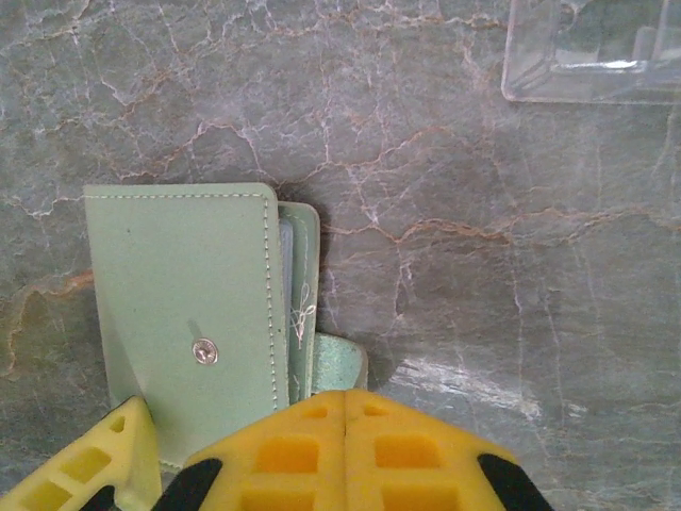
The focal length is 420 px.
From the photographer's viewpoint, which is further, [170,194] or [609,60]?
[170,194]

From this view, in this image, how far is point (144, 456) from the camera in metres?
0.129

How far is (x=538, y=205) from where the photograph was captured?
111 mm

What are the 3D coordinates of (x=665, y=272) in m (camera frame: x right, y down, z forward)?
(0.082, 0.005, 0.105)

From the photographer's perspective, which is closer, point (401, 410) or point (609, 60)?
point (401, 410)

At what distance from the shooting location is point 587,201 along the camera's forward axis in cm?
10.7

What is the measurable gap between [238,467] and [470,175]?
9.0 cm

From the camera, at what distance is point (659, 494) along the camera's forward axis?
0.379ft

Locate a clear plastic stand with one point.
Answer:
(591, 53)

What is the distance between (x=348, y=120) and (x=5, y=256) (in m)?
0.155

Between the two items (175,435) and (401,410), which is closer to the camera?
(401,410)

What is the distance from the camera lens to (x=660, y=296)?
106 millimetres

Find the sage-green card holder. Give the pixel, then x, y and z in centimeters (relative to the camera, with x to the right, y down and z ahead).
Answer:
[192, 319], at (-4.7, 2.1, 12.8)

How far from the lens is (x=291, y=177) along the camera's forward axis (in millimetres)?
129

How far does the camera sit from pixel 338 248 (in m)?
0.129

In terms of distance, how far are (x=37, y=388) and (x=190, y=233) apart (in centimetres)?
12.4

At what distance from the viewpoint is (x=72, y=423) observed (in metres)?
0.178

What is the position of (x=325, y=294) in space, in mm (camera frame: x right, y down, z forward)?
(-6, 13, 133)

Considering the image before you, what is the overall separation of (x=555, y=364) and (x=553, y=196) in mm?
47
